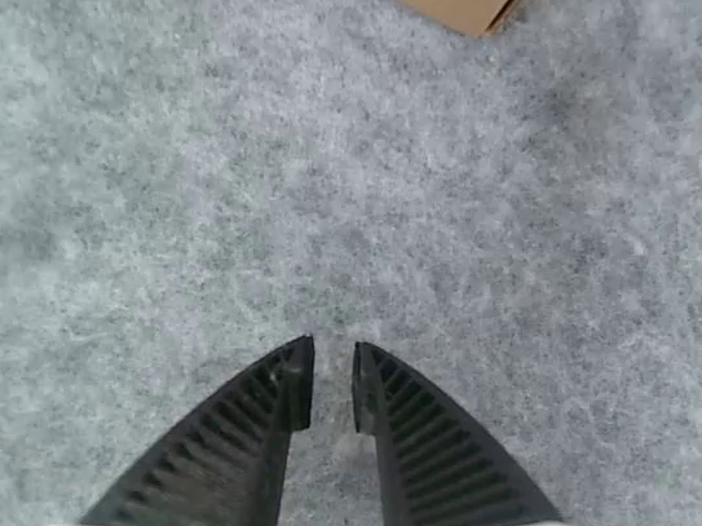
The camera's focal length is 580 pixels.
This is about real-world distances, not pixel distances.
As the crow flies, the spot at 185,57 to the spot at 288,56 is 25 mm.
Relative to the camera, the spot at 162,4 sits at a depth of 143 mm.
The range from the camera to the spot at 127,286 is 137 mm.
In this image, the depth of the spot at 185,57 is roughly 142 mm.
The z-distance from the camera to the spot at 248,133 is 142 mm.
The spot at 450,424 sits 104 mm from the camera.
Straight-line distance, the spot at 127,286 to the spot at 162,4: 68 mm.
